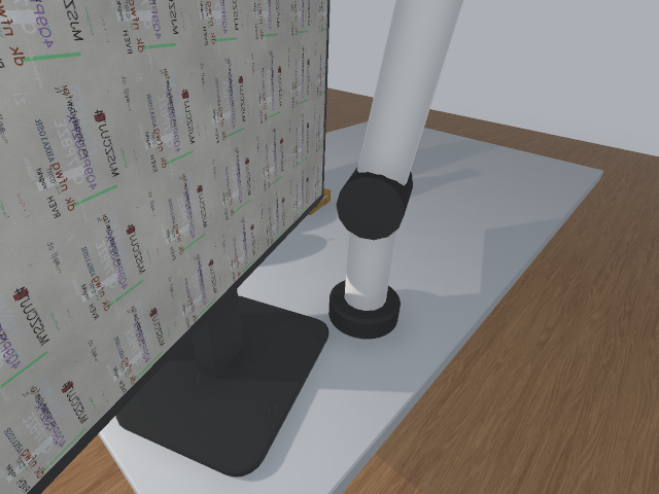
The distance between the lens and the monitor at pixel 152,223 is 273 millimeters.
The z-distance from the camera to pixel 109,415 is 276 millimeters.
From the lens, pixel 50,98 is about 189 millimeters away.
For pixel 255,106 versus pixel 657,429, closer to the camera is pixel 255,106.
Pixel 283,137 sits 433 millimeters from the camera.
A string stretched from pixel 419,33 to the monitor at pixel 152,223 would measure 268 millimeters.
